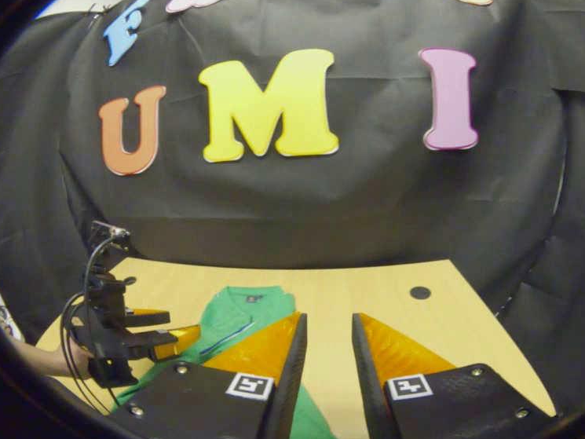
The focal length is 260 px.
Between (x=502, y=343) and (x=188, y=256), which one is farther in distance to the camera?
(x=188, y=256)

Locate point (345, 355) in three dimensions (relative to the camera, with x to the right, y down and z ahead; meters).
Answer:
(0.085, 0.280, 0.382)

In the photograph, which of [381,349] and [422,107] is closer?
[381,349]

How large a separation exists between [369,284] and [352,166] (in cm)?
33.4

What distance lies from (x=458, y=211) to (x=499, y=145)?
0.24 meters

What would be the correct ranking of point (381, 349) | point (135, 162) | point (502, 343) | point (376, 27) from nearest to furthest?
point (381, 349)
point (502, 343)
point (376, 27)
point (135, 162)

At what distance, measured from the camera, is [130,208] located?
0.70 meters

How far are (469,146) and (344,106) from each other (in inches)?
13.10

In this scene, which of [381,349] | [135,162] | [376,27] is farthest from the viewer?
[135,162]

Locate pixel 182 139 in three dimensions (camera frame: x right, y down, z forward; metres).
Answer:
(-0.313, -0.242, 0.615)

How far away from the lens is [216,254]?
0.73 m

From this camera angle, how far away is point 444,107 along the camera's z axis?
0.45 metres

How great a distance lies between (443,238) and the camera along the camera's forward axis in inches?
23.76

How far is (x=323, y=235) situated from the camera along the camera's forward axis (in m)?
0.65

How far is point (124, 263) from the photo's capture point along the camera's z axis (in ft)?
2.45

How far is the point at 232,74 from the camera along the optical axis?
0.54 metres

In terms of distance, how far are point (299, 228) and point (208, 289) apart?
31.0cm

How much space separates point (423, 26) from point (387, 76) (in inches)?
9.07

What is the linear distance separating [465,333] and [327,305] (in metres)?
0.31

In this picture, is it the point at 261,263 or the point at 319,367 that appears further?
the point at 261,263

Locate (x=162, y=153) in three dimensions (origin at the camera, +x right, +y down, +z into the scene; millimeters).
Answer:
(-384, -206, 634)

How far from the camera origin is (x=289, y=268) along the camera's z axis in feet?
2.34

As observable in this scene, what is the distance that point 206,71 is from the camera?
0.54 m
